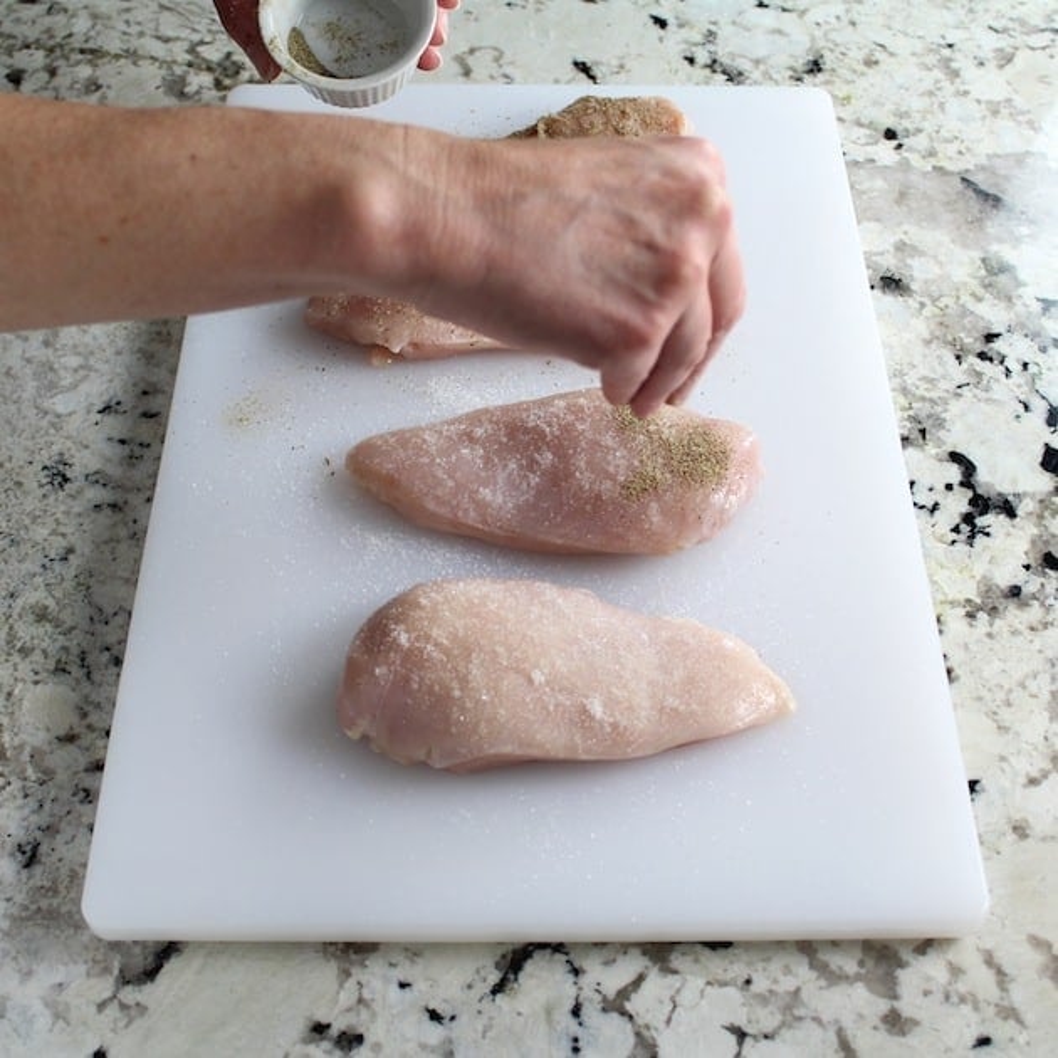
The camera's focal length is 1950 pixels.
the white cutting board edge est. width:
33cm
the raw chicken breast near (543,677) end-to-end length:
16cm
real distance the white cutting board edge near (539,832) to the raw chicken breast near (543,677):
6cm
